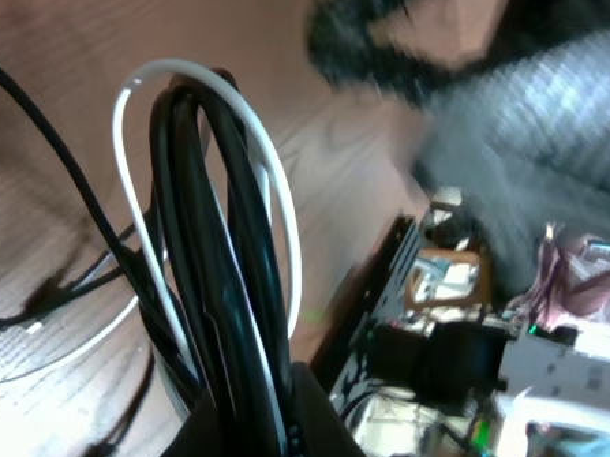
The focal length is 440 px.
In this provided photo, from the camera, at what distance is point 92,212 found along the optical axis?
0.231m

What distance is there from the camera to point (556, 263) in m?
1.952

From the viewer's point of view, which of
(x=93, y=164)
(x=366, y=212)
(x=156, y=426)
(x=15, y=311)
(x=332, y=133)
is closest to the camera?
(x=15, y=311)

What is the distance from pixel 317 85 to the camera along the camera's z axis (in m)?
0.419

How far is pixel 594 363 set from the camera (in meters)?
0.370

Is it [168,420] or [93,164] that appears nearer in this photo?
[93,164]

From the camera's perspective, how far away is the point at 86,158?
0.754 feet

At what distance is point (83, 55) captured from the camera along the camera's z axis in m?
0.223

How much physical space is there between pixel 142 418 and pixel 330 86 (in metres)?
0.334

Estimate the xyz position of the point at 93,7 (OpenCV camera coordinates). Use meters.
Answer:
(-0.112, -0.117, 0.225)

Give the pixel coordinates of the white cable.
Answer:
(119, 130)

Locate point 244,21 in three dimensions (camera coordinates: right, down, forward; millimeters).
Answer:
(-45, -154, 326)

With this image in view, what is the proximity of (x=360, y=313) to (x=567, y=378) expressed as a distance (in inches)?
7.99

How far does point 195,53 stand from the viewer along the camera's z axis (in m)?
0.289

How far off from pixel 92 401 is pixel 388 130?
17.79 inches

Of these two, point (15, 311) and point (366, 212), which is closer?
point (15, 311)

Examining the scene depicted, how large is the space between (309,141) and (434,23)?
0.387 metres

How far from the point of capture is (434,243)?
206.2cm
